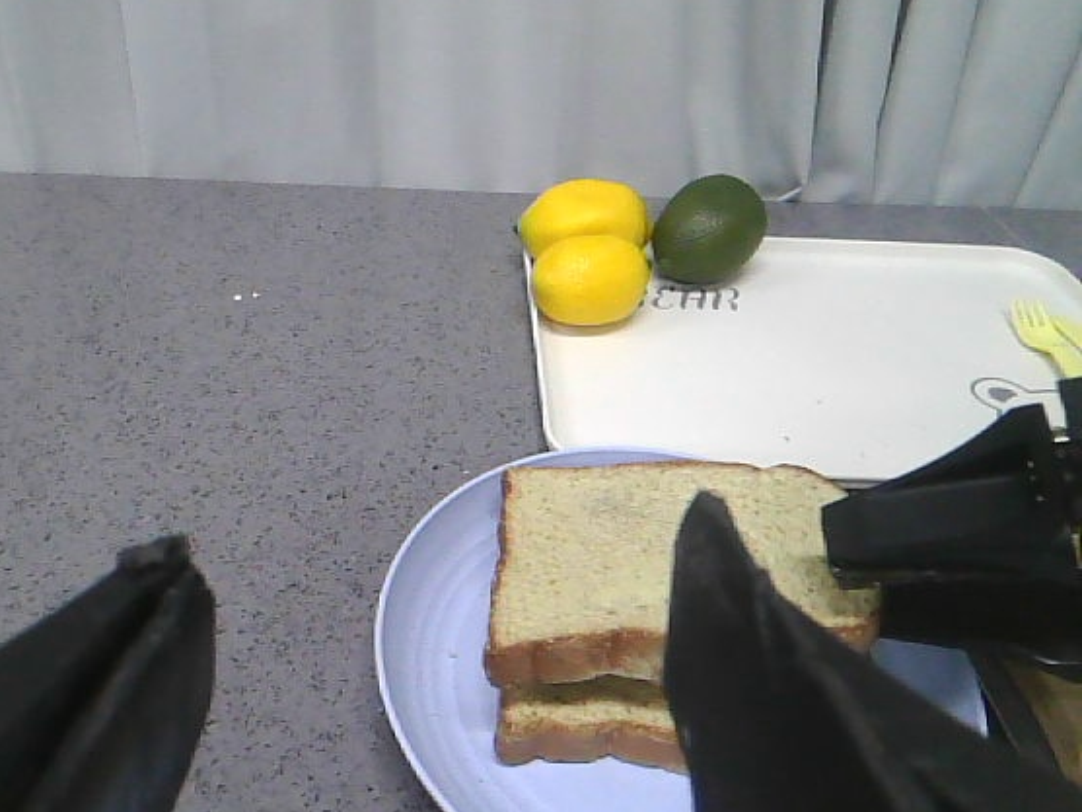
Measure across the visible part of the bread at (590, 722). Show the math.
True size ≈ 2.8 cm
Opposite edges: (589, 760), (593, 680)
Apparent size = √((593 − 589)² + (760 − 680)²) = 80 px
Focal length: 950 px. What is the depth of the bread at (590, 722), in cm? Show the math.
Distance = focal length × true size ÷ apparent size = 950 × 2.8 ÷ 80 = 33.2 cm
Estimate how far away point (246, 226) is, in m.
0.70
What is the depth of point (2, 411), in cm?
50.9
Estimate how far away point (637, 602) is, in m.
0.33
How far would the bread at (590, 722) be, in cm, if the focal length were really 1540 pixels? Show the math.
Distance = focal length × true size ÷ apparent size = 1540 × 2.8 ÷ 80 = 53.9 cm
